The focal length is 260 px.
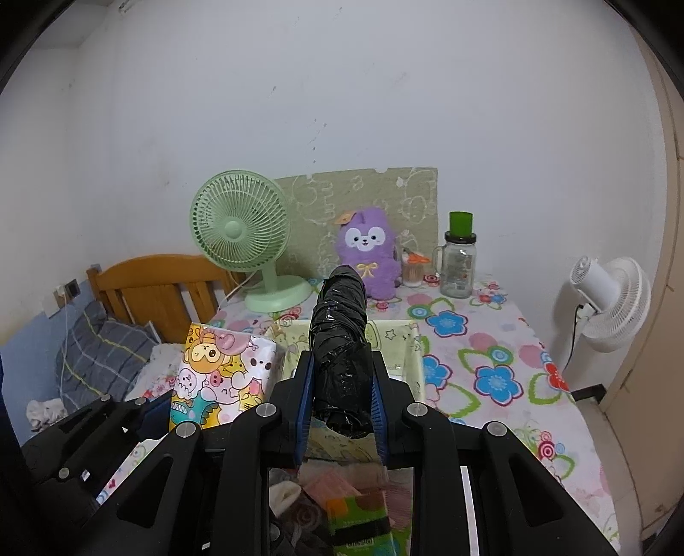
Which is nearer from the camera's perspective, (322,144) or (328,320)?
(328,320)

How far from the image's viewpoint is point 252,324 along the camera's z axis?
55.4cm

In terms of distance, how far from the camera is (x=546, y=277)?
2.051ft

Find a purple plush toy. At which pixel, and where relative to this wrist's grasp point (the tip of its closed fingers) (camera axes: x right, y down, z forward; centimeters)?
[368,252], offset (6.1, -12.5, 44.2)

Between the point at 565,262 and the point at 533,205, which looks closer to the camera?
the point at 533,205

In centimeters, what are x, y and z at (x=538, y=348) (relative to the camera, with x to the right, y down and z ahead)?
(35.3, 9.8, 36.3)

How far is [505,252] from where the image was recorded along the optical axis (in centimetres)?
62.2

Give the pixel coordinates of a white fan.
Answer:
[611, 300]

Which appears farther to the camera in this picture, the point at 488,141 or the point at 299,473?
the point at 488,141

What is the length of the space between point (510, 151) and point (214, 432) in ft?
2.499

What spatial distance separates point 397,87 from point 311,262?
0.524 meters

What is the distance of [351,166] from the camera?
59.6 centimetres

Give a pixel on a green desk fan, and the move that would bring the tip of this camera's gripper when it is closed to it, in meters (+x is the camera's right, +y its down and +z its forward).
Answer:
(240,231), offset (-0.189, -0.153, 0.334)

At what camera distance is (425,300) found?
0.563 metres

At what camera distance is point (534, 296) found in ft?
2.164

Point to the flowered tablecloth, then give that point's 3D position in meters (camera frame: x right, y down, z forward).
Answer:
[496,377], at (0.237, 0.126, 0.333)

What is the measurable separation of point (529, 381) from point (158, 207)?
42.03 inches

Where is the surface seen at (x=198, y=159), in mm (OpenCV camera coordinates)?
(-414, -392, 619)

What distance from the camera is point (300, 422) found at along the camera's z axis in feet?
0.247

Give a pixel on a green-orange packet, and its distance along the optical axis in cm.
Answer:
(359,518), 16.6 cm

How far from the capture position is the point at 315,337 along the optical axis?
0.119 meters

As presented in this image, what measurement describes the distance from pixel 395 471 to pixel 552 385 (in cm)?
27.3

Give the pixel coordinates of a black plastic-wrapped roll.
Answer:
(342, 351)
